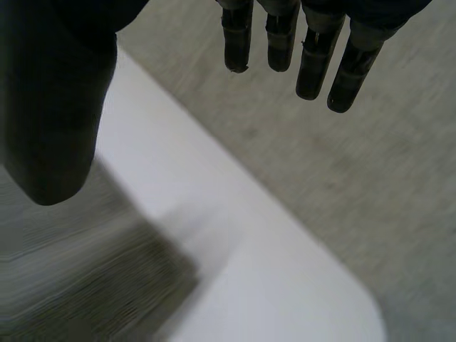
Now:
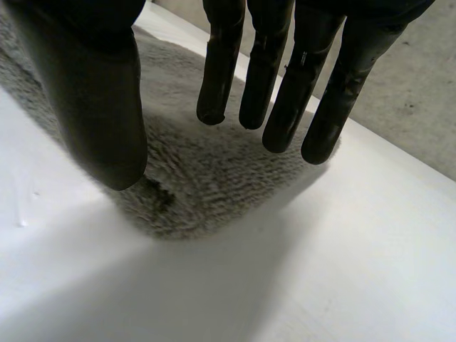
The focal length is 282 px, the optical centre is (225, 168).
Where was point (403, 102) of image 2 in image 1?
[247, 126]
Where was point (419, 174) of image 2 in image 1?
[237, 193]
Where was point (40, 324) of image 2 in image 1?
out of view
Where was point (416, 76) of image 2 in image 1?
[258, 106]
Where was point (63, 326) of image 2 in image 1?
out of view
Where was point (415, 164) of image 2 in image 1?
[243, 182]
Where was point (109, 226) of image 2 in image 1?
out of view
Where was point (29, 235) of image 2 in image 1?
out of view
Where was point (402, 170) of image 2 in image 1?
[217, 189]
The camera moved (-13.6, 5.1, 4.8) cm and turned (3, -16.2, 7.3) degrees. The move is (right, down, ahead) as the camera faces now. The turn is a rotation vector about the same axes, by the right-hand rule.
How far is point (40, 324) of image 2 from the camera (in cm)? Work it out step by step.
In image 1: out of view, so can't triangulate
Depth by eye ≈ 8.4 cm
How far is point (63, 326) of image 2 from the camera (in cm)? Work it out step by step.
In image 1: out of view, so can't triangulate
Depth by eye ≈ 8.6 cm
